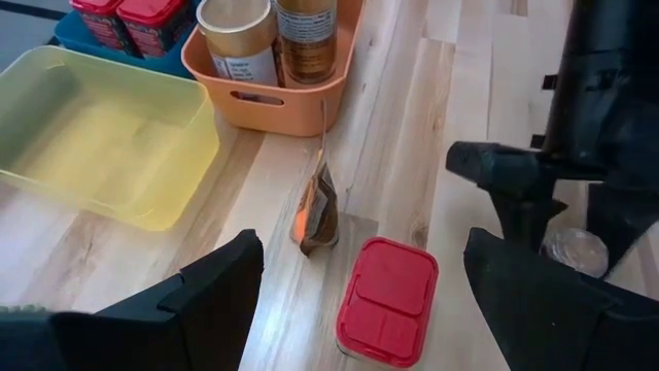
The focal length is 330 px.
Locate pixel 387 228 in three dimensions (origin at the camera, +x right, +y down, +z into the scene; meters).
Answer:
(0.049, 0.035, 0.298)

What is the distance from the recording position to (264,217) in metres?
0.302

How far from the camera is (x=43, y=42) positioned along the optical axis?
64.81 inches

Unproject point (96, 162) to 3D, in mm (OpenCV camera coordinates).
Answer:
(-235, -26, 328)

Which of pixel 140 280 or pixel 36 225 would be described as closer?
pixel 140 280

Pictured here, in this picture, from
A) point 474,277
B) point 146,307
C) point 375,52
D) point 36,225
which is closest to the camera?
point 146,307

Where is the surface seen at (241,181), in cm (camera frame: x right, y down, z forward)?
(-8.7, -0.7, 32.0)

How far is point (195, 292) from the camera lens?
6.5 cm

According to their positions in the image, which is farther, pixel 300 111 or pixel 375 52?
pixel 375 52

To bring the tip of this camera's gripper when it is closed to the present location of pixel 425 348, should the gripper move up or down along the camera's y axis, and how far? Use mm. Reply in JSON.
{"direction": "down", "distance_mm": 102}

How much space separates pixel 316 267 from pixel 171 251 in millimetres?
126

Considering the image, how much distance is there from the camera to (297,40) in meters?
0.327

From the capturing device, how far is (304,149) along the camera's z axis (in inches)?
13.31

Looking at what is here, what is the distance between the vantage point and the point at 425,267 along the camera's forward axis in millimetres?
199

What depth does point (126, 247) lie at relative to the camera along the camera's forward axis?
0.288 metres

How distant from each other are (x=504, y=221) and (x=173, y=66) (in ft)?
1.024

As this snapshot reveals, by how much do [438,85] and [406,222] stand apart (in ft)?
0.586

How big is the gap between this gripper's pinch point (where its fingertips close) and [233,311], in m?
0.046

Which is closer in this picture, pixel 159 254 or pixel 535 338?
pixel 535 338

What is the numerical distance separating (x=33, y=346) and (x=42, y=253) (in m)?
0.333

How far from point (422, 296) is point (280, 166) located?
19.1 centimetres

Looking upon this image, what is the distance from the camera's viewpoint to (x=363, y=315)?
184 mm

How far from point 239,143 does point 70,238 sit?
0.171m

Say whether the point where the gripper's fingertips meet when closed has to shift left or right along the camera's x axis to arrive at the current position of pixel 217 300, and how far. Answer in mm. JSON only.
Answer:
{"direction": "left", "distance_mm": 35}

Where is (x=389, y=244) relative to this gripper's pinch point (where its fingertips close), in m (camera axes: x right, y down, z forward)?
(0.025, 0.015, 0.096)

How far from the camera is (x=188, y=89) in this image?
295mm

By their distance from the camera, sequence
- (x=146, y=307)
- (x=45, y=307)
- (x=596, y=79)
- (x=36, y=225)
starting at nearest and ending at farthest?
(x=146, y=307) → (x=596, y=79) → (x=45, y=307) → (x=36, y=225)
